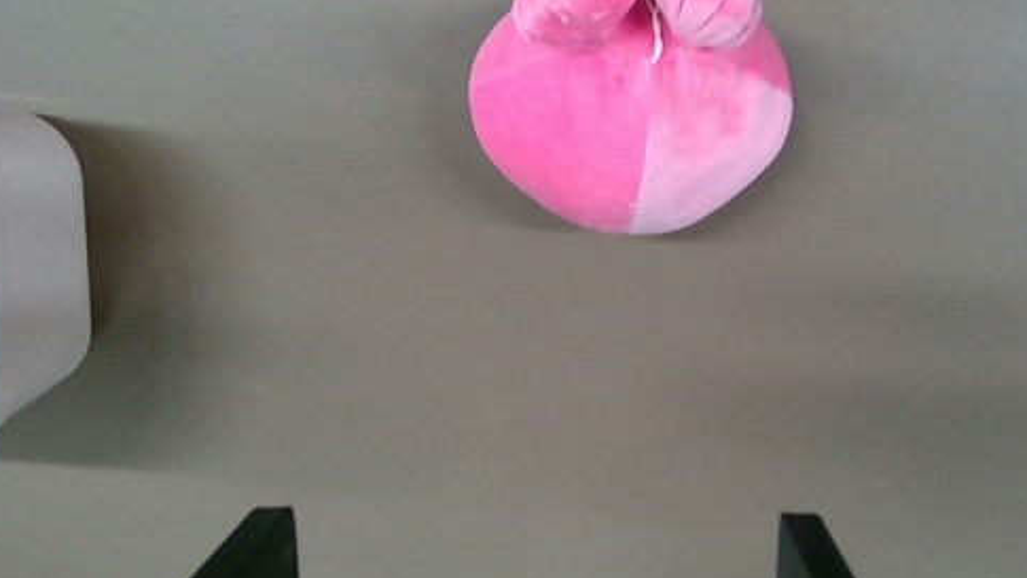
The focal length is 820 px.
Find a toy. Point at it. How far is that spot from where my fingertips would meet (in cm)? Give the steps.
Where the fingertips would meet: at (546, 534), depth ≈ 16.4 cm
Toy: at (629, 94), depth ≈ 40.2 cm
Ahead = object depth − fingertip depth = 40.2 − 16.4 = 23.8 cm
Right of the fingertips ≈ 2.5 cm
Down from the fingertips ≈ -12.9 cm
Distance = √(ahead² + right² + down²) = √(23.8² + 2.5² + (-12.9)²) = 27.2 cm
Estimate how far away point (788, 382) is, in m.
0.583
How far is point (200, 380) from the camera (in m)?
0.595
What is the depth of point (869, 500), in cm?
59.9
